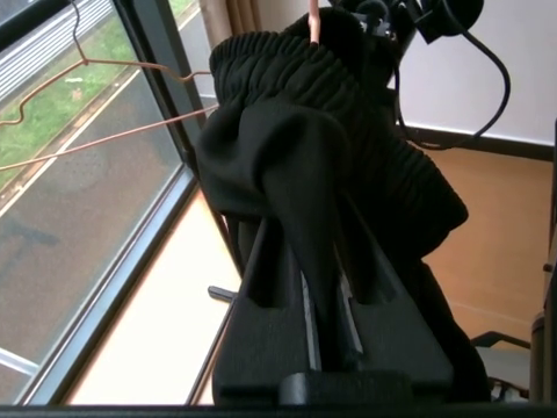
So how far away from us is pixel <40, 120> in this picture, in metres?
1.13 m.
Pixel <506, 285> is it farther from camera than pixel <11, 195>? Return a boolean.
True
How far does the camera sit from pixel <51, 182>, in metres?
1.23 m.
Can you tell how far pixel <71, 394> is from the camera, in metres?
1.32 m.
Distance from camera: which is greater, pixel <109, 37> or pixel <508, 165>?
Pixel <508, 165>.
